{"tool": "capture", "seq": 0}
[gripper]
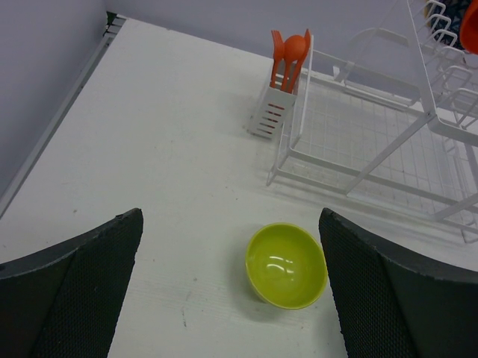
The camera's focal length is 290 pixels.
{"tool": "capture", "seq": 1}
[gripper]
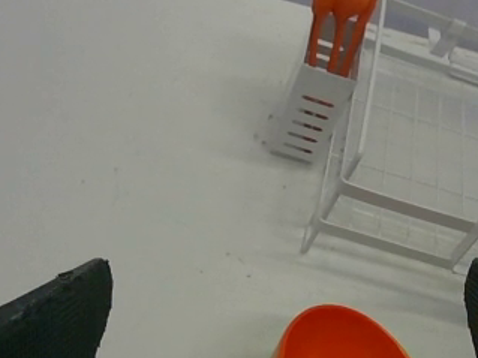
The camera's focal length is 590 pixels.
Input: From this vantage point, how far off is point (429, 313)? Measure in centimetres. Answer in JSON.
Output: {"result_cm": 48.9}
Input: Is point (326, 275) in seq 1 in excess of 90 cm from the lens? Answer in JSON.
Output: {"result": false}
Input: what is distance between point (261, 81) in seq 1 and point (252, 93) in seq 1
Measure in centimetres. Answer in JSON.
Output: {"result_cm": 2.3}
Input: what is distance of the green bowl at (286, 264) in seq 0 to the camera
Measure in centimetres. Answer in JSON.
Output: {"result_cm": 41.0}
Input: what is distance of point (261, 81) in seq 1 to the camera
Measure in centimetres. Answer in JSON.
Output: {"result_cm": 63.5}
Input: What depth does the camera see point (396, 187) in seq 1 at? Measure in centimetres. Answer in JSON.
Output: {"result_cm": 57.2}
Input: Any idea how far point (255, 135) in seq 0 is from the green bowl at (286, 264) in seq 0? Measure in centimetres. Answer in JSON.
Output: {"result_cm": 25.0}
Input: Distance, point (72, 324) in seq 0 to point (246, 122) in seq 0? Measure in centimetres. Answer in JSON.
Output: {"result_cm": 50.1}
